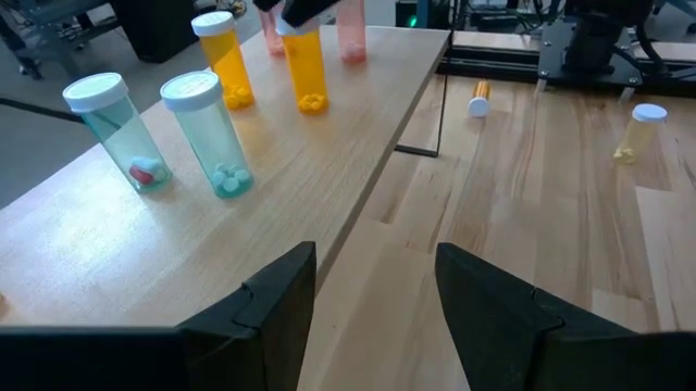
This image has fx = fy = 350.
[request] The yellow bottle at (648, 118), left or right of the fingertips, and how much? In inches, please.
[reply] My estimate is 11.3 inches right.
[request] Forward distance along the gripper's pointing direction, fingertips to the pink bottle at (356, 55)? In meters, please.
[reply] 0.223 meters more.
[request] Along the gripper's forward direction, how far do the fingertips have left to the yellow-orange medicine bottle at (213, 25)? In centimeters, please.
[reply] 14.7 centimeters.
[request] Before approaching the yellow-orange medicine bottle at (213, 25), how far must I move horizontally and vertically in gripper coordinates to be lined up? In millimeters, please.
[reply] The gripper should go 96 millimeters left and 83 millimeters up.
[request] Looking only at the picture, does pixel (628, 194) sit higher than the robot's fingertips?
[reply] Yes.
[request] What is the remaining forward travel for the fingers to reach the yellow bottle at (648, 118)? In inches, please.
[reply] 10.1 inches in the pointing direction.
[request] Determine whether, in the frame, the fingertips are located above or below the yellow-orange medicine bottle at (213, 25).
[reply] In the frame, the fingertips are below the yellow-orange medicine bottle at (213, 25).
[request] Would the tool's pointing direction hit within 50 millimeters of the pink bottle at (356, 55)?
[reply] No
